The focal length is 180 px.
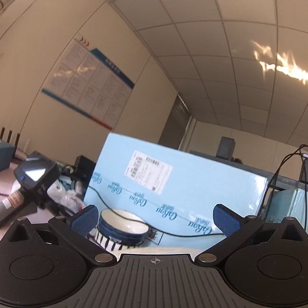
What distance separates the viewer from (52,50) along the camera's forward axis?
133.8cm

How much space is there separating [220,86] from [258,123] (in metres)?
1.251

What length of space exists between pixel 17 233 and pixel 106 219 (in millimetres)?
294

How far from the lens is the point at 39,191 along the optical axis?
273 millimetres

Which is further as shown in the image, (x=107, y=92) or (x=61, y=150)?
(x=107, y=92)

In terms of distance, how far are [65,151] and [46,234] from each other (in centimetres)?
202.9

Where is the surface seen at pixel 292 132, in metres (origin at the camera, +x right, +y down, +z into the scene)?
(2.751, -0.480, 2.712)

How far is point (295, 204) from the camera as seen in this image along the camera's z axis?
25.2 cm

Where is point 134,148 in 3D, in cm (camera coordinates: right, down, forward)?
(-5.5, -1.6, 48.9)

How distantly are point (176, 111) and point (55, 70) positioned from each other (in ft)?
8.855

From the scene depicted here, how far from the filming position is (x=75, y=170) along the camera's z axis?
1.893ft

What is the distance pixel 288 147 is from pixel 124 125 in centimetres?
358.2

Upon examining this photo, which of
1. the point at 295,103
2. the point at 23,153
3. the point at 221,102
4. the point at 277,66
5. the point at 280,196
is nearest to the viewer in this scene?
the point at 280,196

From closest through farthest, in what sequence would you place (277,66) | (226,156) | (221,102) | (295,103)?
(226,156) < (277,66) < (295,103) < (221,102)

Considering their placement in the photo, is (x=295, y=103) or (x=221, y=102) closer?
(x=295, y=103)

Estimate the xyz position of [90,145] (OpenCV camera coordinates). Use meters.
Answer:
(-0.802, -0.119, 2.160)

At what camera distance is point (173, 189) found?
399mm

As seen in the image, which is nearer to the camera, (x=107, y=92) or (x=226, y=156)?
(x=226, y=156)

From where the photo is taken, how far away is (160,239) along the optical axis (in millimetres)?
376

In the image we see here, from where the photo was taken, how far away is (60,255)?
0.180ft

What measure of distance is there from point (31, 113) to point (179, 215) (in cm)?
170.1

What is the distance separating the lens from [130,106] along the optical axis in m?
2.526

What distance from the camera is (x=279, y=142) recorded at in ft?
10.975
